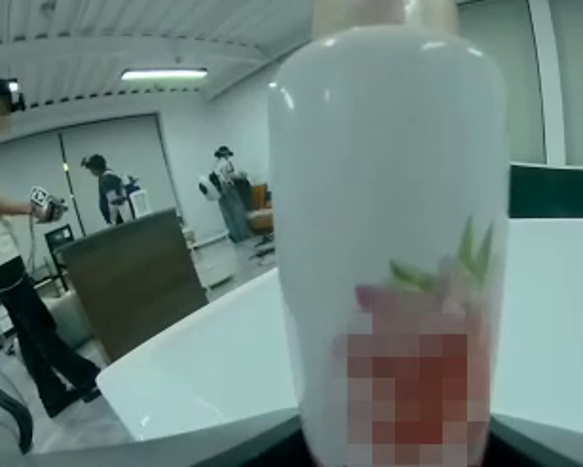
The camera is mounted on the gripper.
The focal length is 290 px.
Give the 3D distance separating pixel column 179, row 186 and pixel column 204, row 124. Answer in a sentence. Pixel column 204, row 124 lies at a distance from pixel column 179, row 186 of about 132 cm.
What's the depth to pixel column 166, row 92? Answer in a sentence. Pixel column 166, row 92 is at a depth of 547 cm.
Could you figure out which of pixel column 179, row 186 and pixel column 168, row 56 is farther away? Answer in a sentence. From the camera's viewpoint, the farther of pixel column 179, row 186 and pixel column 168, row 56 is pixel column 179, row 186.
